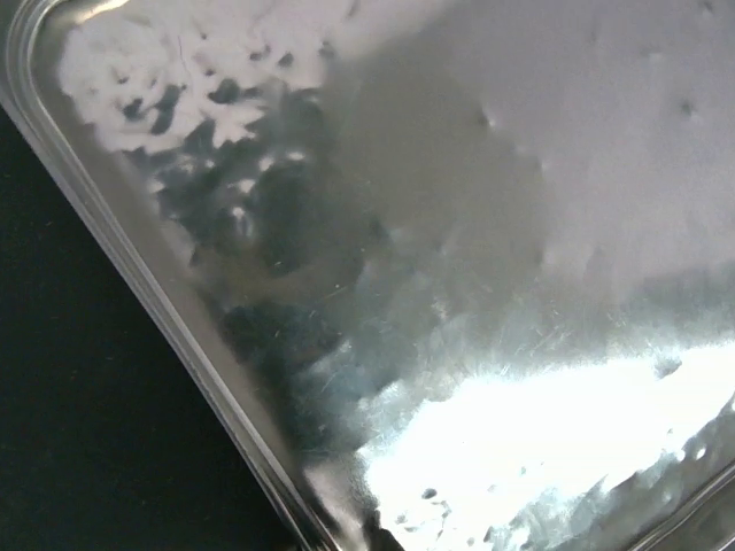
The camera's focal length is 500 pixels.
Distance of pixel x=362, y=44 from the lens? 4.0 inches
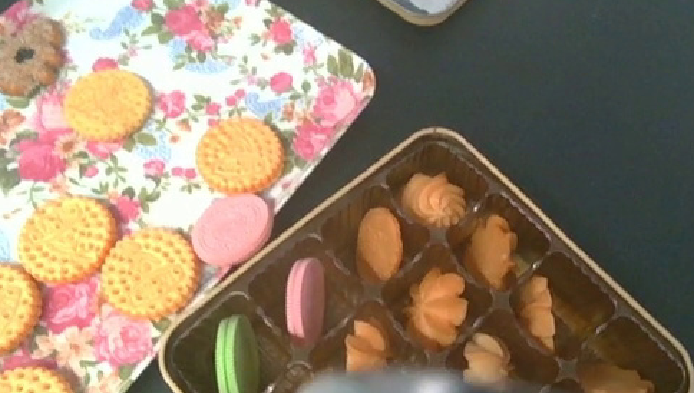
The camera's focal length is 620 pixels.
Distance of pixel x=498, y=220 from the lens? 12.4 inches
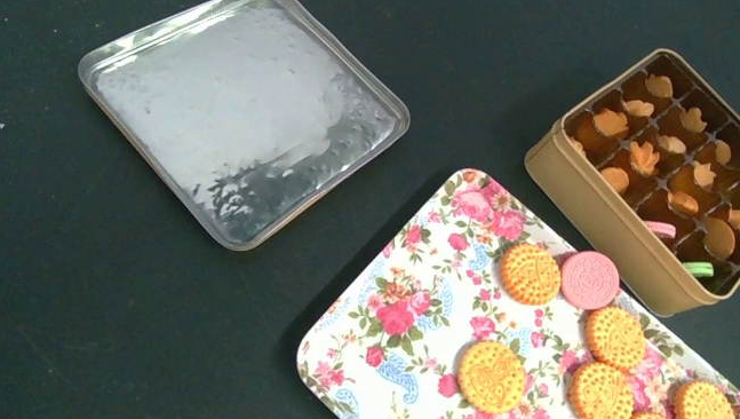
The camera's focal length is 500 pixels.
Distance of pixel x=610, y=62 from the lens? 20.1 inches
